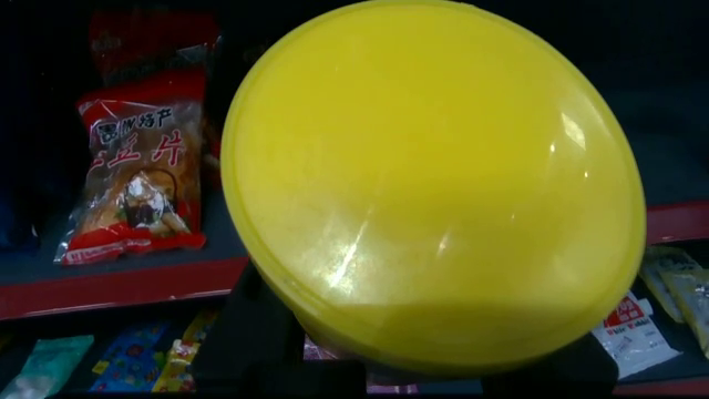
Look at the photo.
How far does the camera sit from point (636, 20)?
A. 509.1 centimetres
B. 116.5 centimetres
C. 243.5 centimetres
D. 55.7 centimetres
D
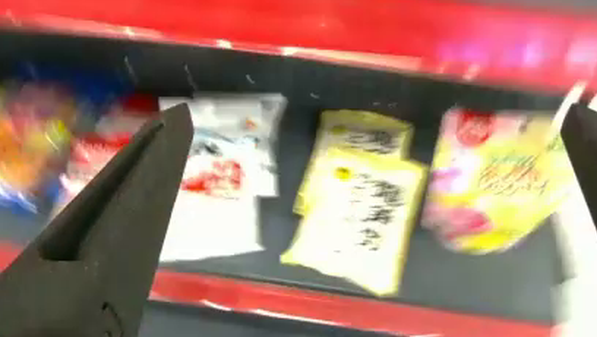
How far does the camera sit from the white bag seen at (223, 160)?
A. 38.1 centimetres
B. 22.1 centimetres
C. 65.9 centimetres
C
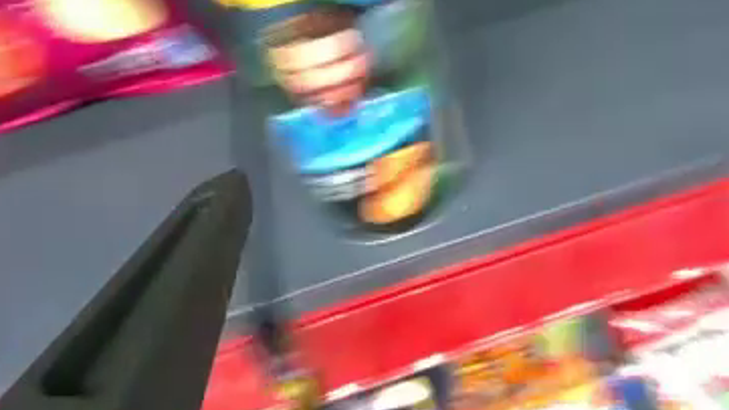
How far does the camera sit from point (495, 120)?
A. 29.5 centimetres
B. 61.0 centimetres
A
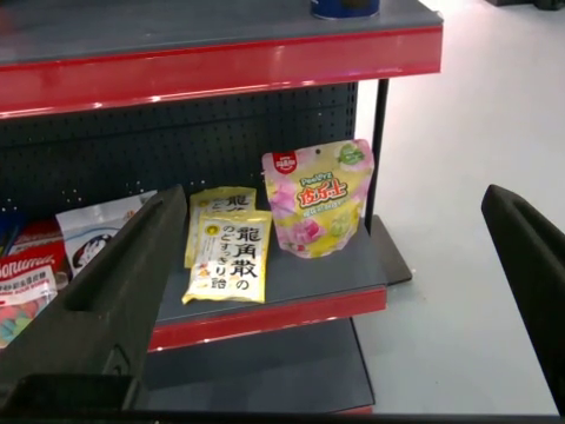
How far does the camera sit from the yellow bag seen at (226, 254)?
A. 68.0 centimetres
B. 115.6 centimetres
A
